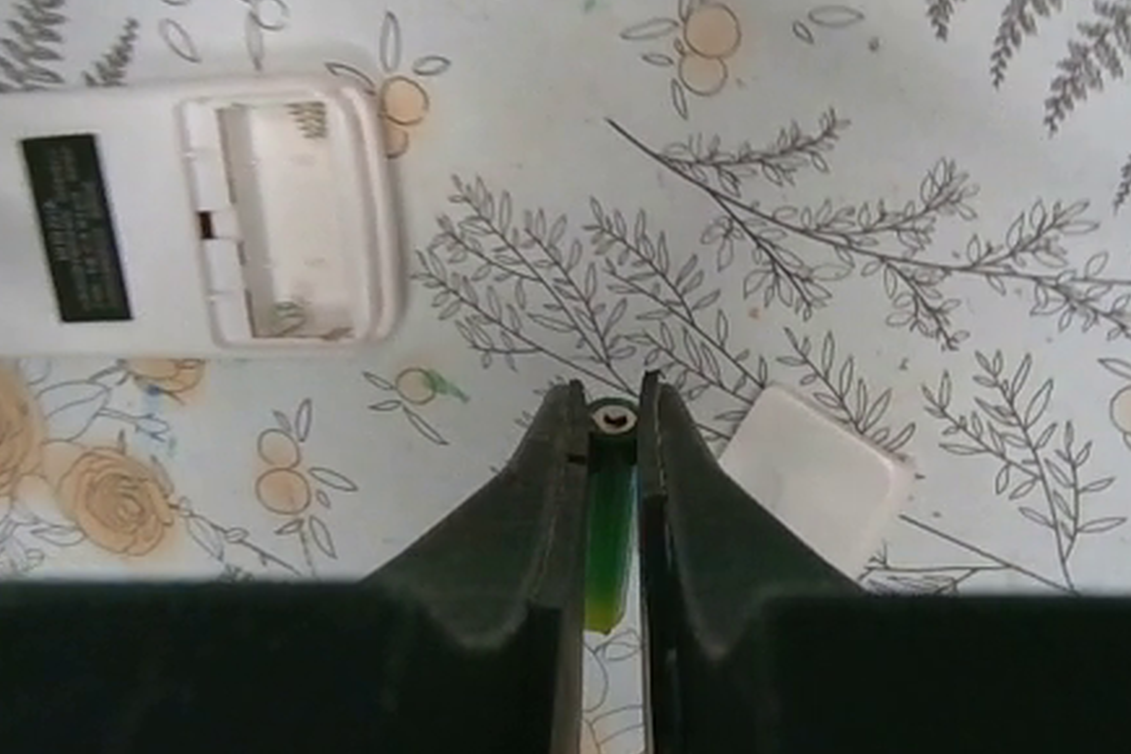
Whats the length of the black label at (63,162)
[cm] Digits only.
3.7
